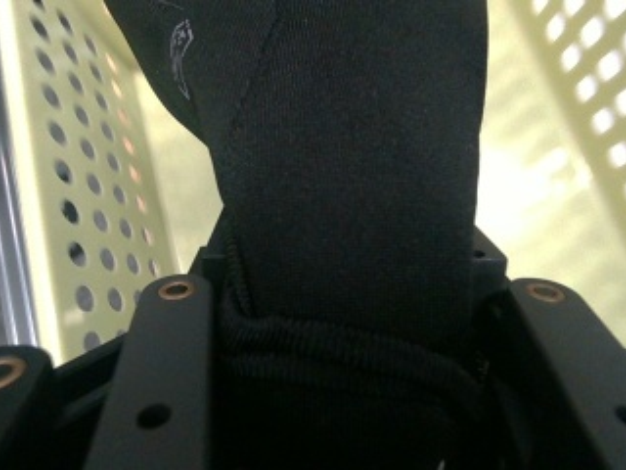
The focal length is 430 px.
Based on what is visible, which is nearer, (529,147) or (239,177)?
(239,177)

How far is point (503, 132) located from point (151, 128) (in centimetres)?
17.0

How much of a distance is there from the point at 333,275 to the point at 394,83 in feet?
0.11

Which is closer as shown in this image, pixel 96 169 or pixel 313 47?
pixel 313 47

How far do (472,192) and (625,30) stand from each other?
0.12m

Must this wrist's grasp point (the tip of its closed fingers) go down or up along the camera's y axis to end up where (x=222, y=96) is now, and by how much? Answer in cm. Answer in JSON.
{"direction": "up", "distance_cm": 1.9}

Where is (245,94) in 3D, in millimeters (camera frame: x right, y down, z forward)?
(-11, -23, 70)

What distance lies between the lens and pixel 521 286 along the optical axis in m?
0.08

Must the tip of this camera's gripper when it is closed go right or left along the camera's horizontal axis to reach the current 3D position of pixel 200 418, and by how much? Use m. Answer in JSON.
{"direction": "left", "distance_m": 0.017}

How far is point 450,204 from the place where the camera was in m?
0.07

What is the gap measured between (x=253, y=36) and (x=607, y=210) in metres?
0.17

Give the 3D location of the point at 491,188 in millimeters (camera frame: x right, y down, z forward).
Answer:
(79, -20, 188)

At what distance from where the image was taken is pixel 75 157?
15.2cm

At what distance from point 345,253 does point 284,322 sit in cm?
1.5

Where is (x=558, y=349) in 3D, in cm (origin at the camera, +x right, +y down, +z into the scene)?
(3.6, 1.7, 6.2)

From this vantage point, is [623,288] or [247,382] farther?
[623,288]

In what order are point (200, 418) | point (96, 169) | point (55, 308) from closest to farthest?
point (200, 418) < point (55, 308) < point (96, 169)

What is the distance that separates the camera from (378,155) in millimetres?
69

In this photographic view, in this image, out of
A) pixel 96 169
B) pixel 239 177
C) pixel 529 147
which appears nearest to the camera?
pixel 239 177

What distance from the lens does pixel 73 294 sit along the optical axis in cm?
12.9

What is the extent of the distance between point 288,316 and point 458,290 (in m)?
0.03

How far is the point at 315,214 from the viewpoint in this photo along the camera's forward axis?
7.0 cm

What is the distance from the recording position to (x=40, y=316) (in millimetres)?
120

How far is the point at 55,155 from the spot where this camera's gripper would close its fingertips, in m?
0.10

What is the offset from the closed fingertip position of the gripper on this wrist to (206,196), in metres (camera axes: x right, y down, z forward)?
(-0.055, -0.014, 0.095)

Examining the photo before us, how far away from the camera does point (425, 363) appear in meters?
0.07

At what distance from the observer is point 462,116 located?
0.07m
